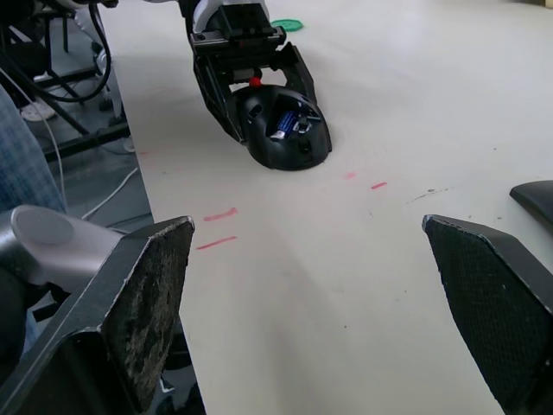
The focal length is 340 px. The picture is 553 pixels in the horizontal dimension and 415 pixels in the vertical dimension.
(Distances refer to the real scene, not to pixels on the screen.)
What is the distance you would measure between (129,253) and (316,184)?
0.165 metres

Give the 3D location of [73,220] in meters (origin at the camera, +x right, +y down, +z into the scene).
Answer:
(-0.241, 0.017, 0.399)

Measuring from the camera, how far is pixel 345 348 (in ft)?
0.453

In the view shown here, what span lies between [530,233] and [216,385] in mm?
177

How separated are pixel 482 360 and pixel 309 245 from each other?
11.1 centimetres

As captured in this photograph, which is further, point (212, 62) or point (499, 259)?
point (212, 62)

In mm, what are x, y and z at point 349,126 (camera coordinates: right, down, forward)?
(58, -65, 278)

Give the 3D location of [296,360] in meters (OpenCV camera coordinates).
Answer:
(0.007, 0.061, 0.136)

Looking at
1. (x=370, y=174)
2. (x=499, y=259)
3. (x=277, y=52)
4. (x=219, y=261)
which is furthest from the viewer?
(x=277, y=52)

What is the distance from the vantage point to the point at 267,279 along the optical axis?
16.6cm

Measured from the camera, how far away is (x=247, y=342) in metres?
0.142

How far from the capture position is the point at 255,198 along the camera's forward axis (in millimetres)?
213

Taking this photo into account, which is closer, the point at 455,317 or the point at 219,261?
the point at 455,317

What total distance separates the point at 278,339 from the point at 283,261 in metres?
0.042

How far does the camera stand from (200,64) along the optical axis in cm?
25.0

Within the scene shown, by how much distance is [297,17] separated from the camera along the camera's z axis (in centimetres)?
52.7

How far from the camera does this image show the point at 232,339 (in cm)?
14.4

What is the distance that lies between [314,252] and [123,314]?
0.127 m

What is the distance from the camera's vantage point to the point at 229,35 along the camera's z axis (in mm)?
245

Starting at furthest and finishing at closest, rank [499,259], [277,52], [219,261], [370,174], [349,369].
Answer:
[277,52], [370,174], [219,261], [349,369], [499,259]

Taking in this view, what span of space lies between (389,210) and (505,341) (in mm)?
135

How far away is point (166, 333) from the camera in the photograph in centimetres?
7.7
